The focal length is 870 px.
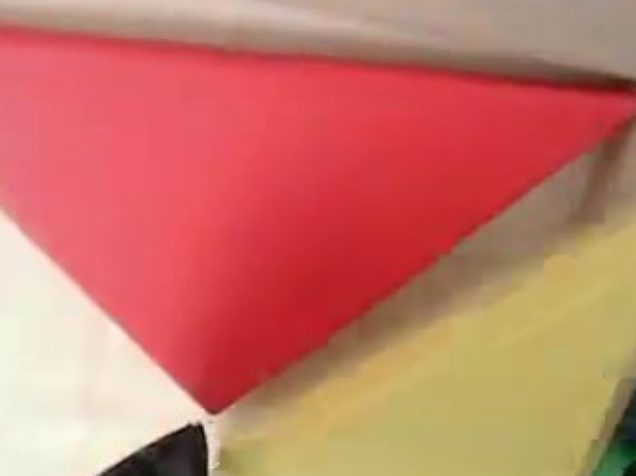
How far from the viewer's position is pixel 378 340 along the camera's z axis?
125 millimetres

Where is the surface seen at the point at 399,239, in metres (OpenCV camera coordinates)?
(0.010, 0.000, 0.114)

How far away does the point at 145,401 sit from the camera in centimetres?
13.1

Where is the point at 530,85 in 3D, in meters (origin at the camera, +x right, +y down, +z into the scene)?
(0.025, -0.018, 0.109)

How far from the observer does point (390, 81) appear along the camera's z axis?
10.6cm

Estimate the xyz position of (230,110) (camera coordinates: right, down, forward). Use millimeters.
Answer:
(-11, -15, 107)

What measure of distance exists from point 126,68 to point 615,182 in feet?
0.203

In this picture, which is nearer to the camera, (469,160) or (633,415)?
(469,160)

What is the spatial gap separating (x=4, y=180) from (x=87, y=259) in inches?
0.56

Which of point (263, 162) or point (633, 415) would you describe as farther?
point (633, 415)

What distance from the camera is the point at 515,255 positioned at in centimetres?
12.1

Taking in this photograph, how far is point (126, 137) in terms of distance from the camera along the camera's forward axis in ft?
0.355

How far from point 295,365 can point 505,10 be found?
0.183 ft

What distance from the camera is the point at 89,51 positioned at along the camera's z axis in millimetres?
105

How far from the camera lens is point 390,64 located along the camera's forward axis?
11.0 cm

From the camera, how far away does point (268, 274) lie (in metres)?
0.115

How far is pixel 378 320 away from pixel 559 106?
3.7cm

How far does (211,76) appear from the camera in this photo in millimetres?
106
